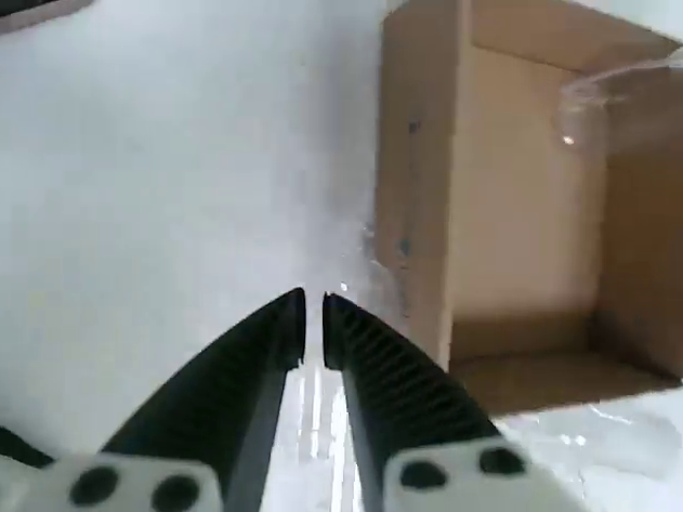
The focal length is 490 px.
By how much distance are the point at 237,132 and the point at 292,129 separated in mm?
25

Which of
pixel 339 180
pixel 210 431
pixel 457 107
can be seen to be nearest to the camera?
pixel 210 431

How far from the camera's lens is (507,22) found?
23.7cm

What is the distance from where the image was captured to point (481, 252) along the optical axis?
0.887 ft

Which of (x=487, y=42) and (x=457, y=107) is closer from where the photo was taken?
(x=457, y=107)

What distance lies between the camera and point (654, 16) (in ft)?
1.03

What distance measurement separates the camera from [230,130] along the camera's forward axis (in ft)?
0.68

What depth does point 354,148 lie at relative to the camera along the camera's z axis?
23.2cm

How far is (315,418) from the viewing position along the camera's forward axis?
0.761 ft

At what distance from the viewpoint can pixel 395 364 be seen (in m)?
0.11

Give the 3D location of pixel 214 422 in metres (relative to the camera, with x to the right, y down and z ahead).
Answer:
(-0.023, 0.031, 0.091)

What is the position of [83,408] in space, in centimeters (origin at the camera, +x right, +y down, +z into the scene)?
(-9.9, 5.9, 19.0)

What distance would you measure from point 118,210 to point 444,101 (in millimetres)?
132

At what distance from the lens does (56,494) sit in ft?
0.23

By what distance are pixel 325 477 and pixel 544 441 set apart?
0.14 meters

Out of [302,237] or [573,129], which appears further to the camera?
[573,129]

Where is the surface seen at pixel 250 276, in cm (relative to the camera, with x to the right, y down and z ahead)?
(-4.0, 0.9, 21.3)

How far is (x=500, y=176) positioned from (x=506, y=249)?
0.135 feet

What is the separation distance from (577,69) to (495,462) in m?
0.28

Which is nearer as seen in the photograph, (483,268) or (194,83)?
(194,83)

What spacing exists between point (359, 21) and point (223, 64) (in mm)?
71

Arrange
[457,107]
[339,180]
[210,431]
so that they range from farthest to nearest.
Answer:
[339,180]
[457,107]
[210,431]

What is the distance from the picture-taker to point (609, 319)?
0.29 m
